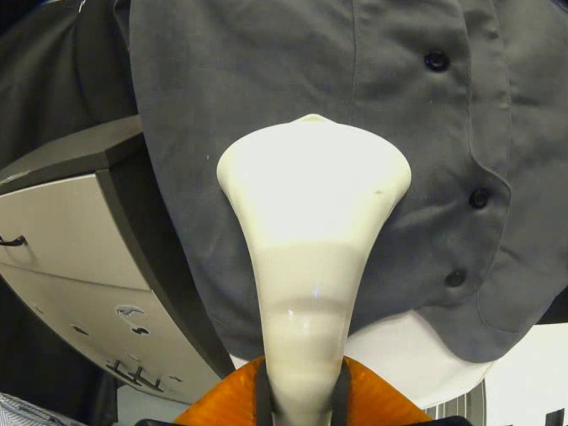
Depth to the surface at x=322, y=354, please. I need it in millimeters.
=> 100mm
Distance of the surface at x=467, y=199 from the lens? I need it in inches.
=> 6in
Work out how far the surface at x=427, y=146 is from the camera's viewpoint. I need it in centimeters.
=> 14cm
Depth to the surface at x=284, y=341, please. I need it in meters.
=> 0.10m
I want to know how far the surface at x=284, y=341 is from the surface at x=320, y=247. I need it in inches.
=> 2in
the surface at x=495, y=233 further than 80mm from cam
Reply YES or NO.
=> YES
